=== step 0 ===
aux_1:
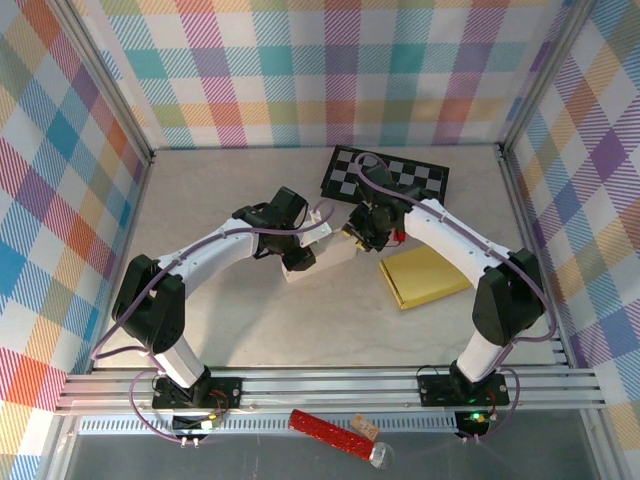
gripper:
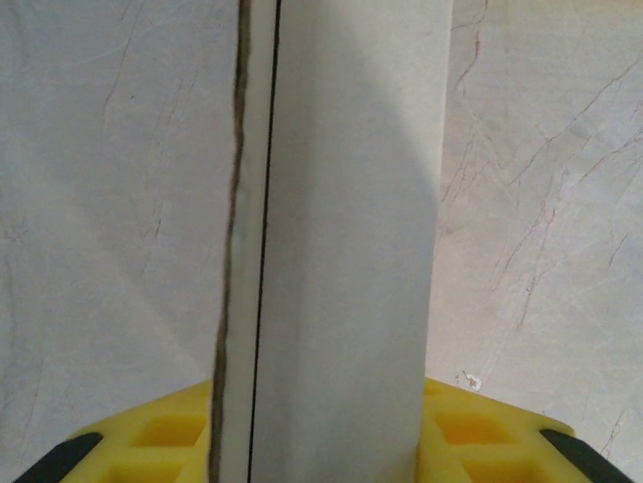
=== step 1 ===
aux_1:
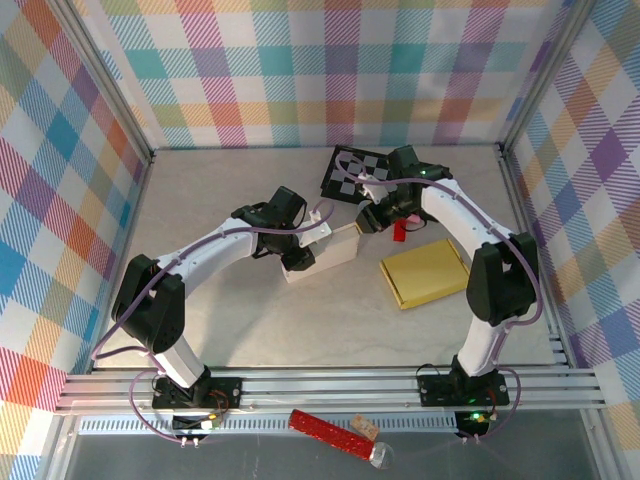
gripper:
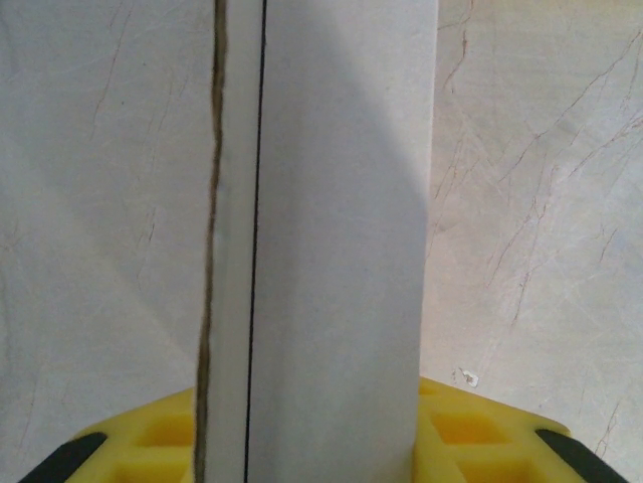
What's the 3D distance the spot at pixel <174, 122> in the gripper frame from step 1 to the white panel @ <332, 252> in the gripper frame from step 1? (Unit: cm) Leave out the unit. 15.5
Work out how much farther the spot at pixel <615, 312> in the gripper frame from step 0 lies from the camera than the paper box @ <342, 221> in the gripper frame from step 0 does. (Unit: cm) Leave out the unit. 12.4
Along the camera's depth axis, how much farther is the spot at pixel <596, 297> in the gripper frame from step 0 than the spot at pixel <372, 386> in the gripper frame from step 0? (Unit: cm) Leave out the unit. 12.4
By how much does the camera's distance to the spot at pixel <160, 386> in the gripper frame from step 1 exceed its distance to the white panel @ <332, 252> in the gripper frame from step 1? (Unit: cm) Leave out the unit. 12.4
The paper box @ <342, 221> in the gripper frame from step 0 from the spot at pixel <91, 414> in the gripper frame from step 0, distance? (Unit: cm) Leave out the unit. 19.1
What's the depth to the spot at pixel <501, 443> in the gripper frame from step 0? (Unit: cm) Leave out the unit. 6.4
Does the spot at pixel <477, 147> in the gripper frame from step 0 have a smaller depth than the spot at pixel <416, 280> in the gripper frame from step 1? nope
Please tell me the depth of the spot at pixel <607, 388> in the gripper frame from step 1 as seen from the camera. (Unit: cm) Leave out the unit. 18.7
